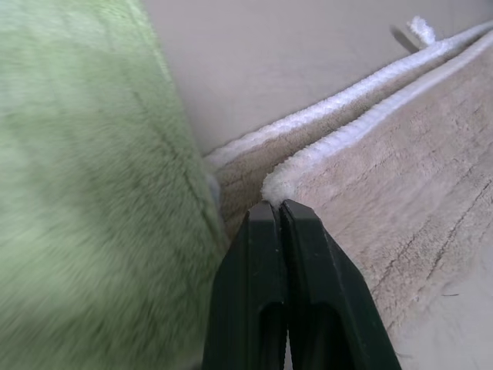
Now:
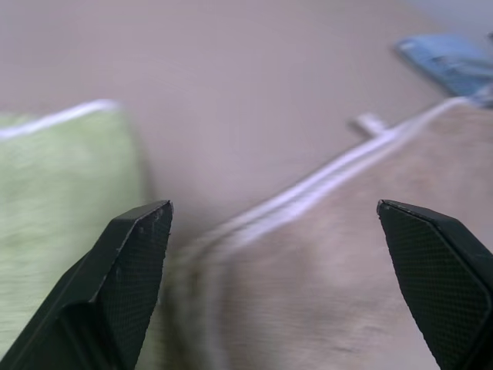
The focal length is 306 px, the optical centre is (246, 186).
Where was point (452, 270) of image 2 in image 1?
on the gripper
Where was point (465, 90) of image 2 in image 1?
out of view
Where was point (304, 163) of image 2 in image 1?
[358, 74]
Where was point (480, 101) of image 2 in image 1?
out of view
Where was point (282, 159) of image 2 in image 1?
[332, 67]
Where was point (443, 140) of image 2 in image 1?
out of view
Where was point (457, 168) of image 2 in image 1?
out of view
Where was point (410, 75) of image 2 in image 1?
out of view
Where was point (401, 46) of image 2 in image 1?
out of view
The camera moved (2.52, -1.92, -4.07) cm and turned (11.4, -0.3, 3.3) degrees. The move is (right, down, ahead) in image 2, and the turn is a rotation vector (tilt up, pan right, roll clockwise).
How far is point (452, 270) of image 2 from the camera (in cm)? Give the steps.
In image 1: it moves with the camera, so can't triangulate
Depth by eye ≈ 6.6 cm
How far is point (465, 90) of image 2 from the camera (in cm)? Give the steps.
In image 1: out of view, so can't triangulate
Depth by eye ≈ 41.5 cm
